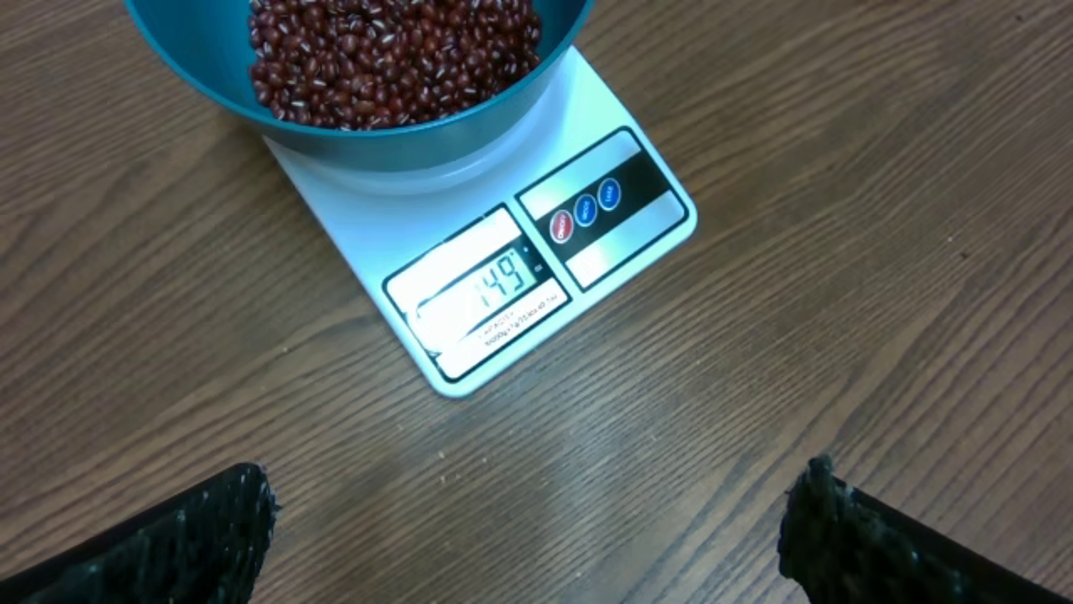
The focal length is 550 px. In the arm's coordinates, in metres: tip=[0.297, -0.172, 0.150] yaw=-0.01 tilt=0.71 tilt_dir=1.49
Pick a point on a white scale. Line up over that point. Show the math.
White scale: pixel (490, 242)
Spot straight below the gripper: (513, 465)
Gap right in the image ≈ -0.013 m
Gap up in the image ≈ 0.098 m
Image right, in the arm's axes = (cos(yaw), sin(yaw)) = (cos(-0.01), sin(-0.01)) = (1.000, -0.010)
Image up, in the arm's axes = (-sin(yaw), cos(yaw)) = (0.010, 1.000)
Move = gap right * image right + gap up * image up = -0.013 * (1.000, -0.010) + 0.098 * (0.010, 1.000) = (-0.012, 0.098) m
Goal = tip + move = (0.297, -0.172) + (-0.012, 0.098) = (0.285, -0.074) m
Distance to move = sqrt((-0.012)^2 + 0.098^2) = 0.099 m
Already lined up (within 0.02 m)? 0.099 >= 0.02, so no
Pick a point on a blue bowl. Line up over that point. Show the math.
Blue bowl: pixel (195, 31)
Spot straight below the gripper: (513, 465)
Gap right in the image ≈ -0.127 m
Gap up in the image ≈ 0.159 m
Image right, in the arm's axes = (cos(yaw), sin(yaw)) = (cos(-0.01), sin(-0.01)) = (1.000, -0.010)
Image up, in the arm's axes = (-sin(yaw), cos(yaw)) = (0.010, 1.000)
Move = gap right * image right + gap up * image up = -0.127 * (1.000, -0.010) + 0.159 * (0.010, 1.000) = (-0.125, 0.160) m
Goal = tip + move = (0.297, -0.172) + (-0.125, 0.160) = (0.172, -0.012) m
Distance to move = sqrt((-0.125)^2 + 0.160^2) = 0.203 m
Already lined up (within 0.02 m)? 0.203 >= 0.02, so no
